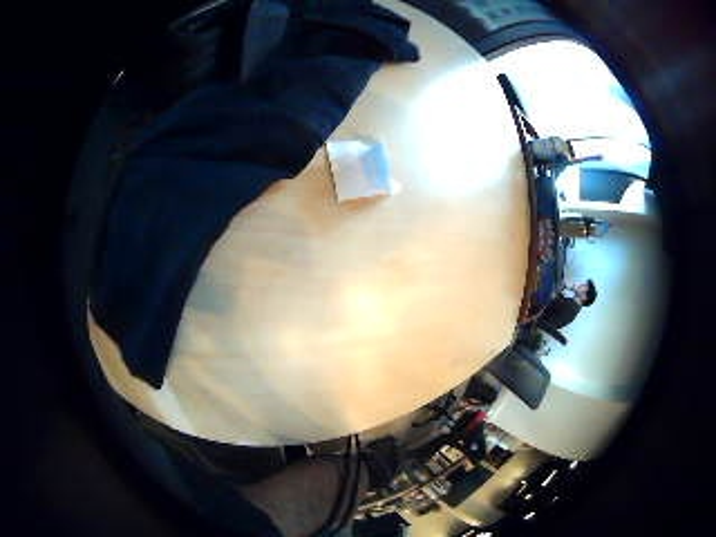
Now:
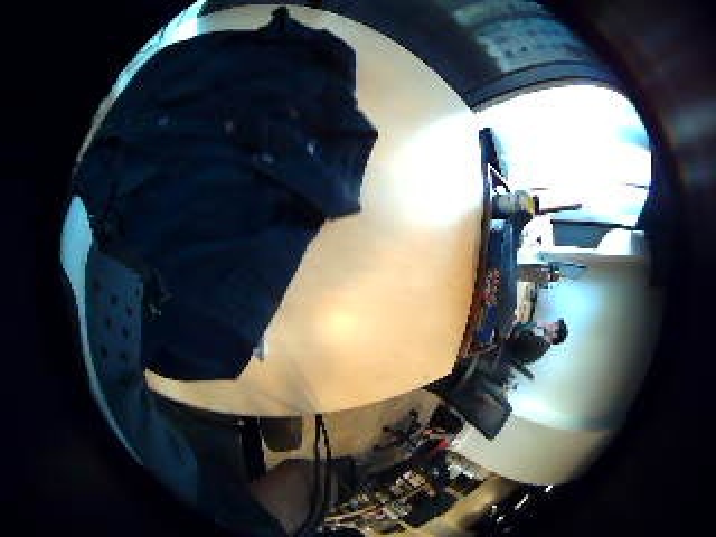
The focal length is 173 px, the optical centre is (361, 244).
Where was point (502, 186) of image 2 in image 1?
[530, 133]
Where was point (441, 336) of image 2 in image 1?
[502, 311]
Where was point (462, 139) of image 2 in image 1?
[482, 85]
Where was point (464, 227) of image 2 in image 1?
[510, 178]
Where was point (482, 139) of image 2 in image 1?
[501, 85]
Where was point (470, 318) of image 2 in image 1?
[526, 286]
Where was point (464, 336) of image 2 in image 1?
[521, 307]
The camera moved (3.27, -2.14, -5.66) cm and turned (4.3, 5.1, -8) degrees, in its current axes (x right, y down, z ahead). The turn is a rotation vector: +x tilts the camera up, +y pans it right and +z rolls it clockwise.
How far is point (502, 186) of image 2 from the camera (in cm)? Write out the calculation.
In image 1: (530, 133)
Lens distortion: too large to triangulate
Estimated depth ≈ 33.6 cm
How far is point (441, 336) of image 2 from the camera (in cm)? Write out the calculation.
In image 1: (502, 311)
Lens distortion: too large to triangulate
Estimated depth ≈ 26.3 cm
